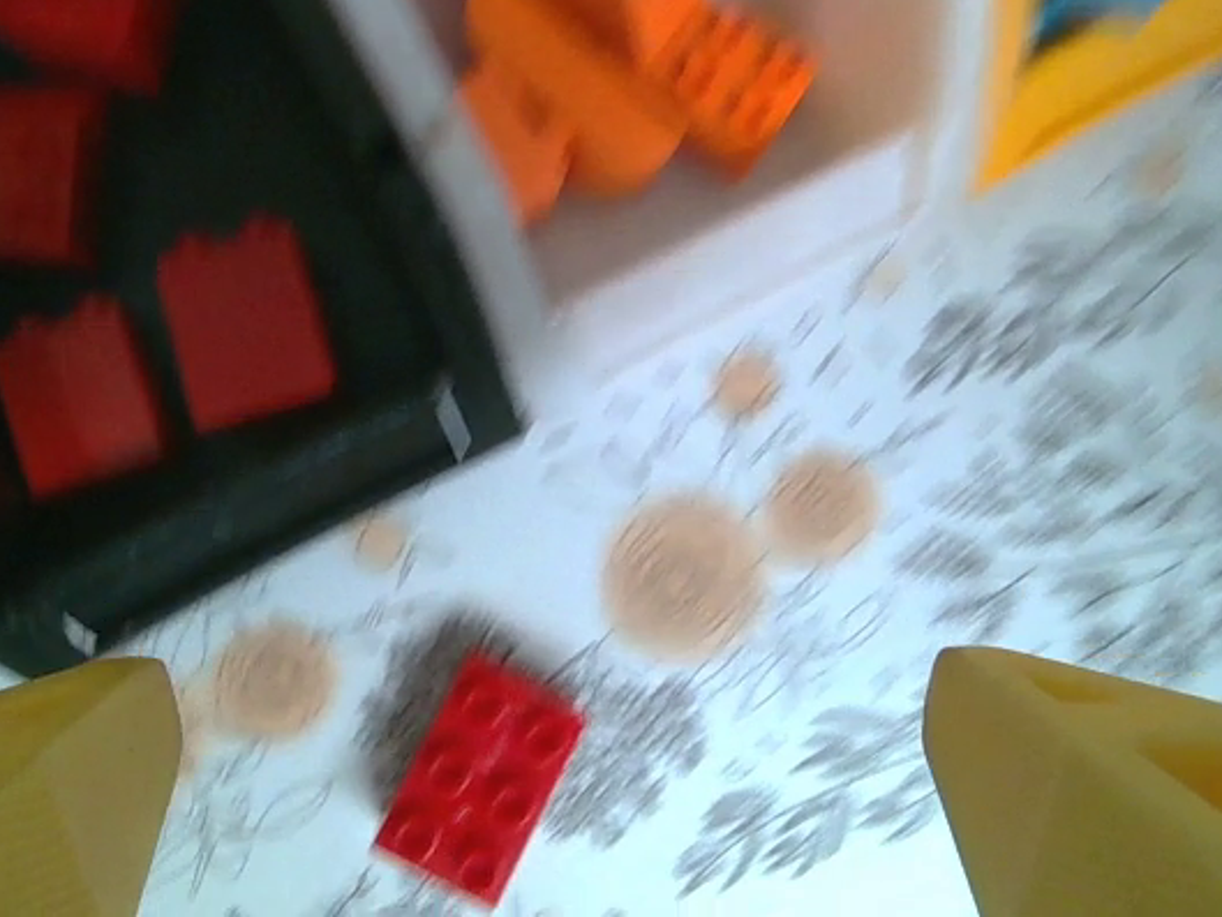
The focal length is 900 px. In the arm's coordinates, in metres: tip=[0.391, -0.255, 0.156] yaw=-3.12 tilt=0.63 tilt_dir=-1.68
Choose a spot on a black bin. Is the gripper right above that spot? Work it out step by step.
Black bin: at (252, 525)
Spot straight below the gripper: (498, 591)
Error right in the picture ≈ -0.054 m
Error up in the picture ≈ 0.017 m
Picture right, in the arm's axes = (cos(yaw), sin(yaw)) = (cos(-3.12), sin(-3.12)) = (-1.000, -0.022)
Picture up, in the arm's axes = (-sin(yaw), cos(yaw)) = (0.022, -1.000)
Move = error right × picture right + error up × picture up = -0.054 × (-1.000, -0.022) + 0.017 × (0.022, -1.000) = (0.054, -0.016) m
Target = tip + move = (0.391, -0.255) + (0.054, -0.016) = (0.445, -0.271) m
Length of the move = √(0.054² + (-0.016)²) = 0.056 m
Lined up (within 0.02 m)? 0.056 ≥ 0.02, so no
